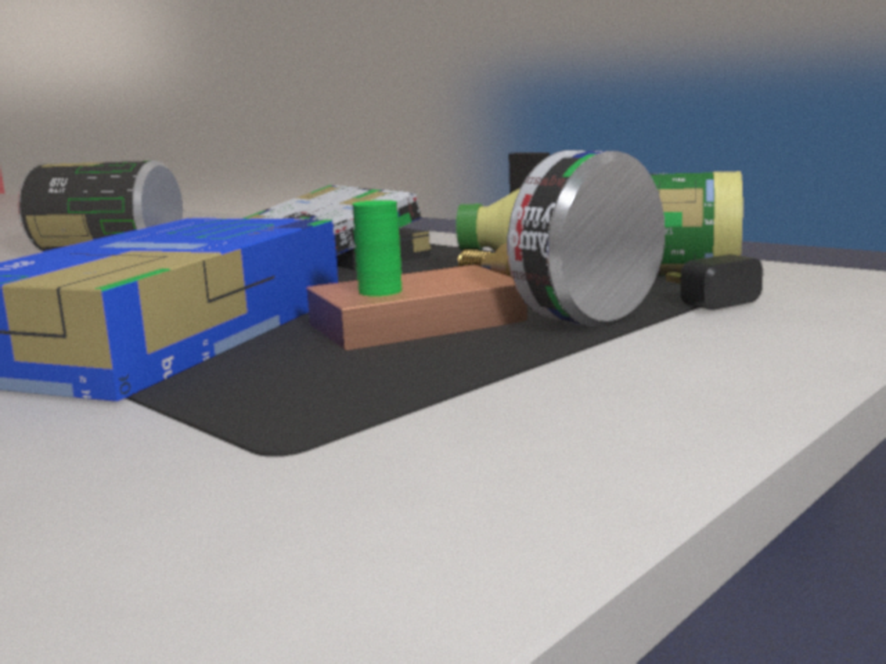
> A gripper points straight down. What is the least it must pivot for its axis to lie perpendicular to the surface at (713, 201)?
56°
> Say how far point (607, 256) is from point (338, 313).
0.131m
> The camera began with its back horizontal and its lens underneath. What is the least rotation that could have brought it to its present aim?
75°
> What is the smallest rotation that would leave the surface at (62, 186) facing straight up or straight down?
54°
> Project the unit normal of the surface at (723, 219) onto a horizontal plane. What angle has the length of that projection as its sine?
76°
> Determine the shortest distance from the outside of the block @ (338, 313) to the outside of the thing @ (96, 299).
0.014m
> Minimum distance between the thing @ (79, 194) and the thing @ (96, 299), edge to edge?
0.168m
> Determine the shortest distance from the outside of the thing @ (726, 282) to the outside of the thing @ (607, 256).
0.018m
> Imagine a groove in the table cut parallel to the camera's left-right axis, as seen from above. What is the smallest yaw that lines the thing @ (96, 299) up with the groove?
68°
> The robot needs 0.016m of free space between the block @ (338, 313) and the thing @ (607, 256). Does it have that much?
nope
